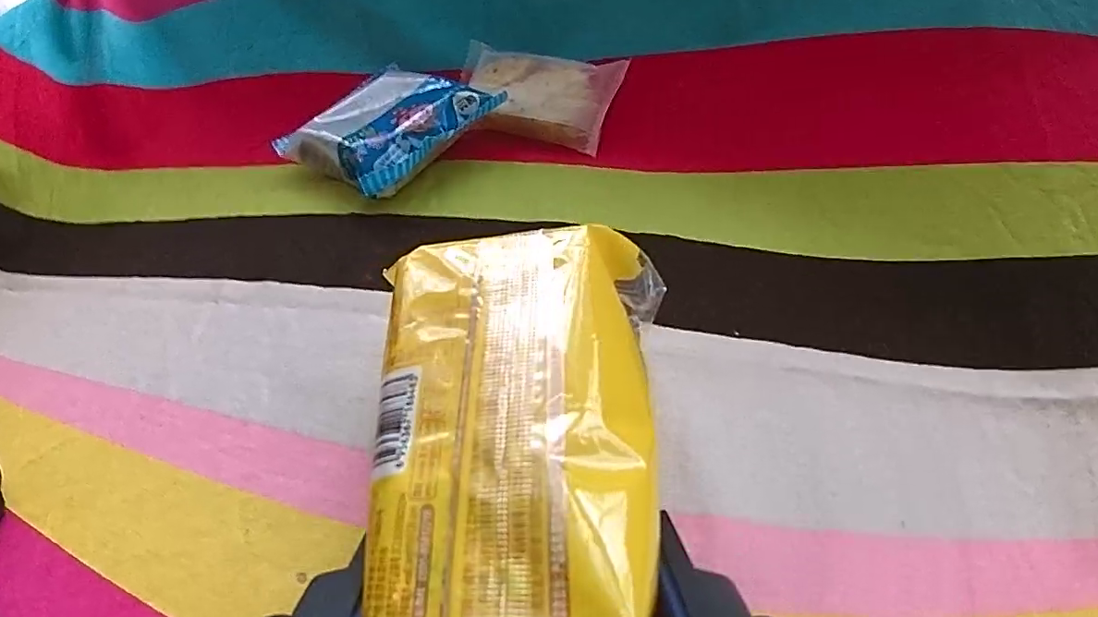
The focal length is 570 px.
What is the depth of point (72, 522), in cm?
15.0
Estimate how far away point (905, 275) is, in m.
0.169
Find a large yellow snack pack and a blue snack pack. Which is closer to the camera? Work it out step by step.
Large yellow snack pack: at (514, 470), depth ~ 9.1 cm
Blue snack pack: at (388, 133), depth ~ 22.1 cm
Depths: 9.1 < 22.1
Answer: large yellow snack pack
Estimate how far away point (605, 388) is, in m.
0.099
